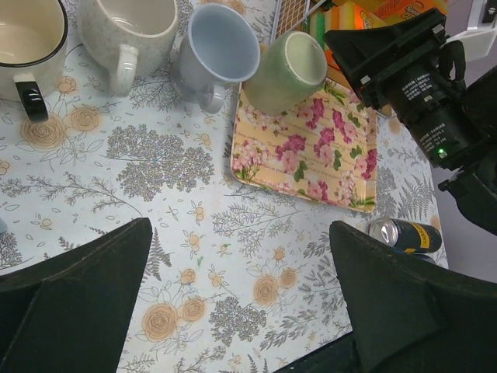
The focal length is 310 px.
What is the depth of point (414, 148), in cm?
65.5
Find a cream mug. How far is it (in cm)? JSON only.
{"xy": [33, 26], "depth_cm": 29.4}
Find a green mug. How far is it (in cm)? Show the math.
Location: (290, 74)
Edges: (252, 104), (319, 45)
Apparent span = √((319 − 252)² + (104 − 45)²) = 89 px
Real span ≈ 11.6 cm
Depth = focal length × real span / apparent span = 310 × 11.6 / 89 = 40.4 cm
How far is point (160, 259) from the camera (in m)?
0.350
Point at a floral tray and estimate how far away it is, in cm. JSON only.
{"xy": [313, 151], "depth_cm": 48.9}
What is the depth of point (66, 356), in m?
0.080
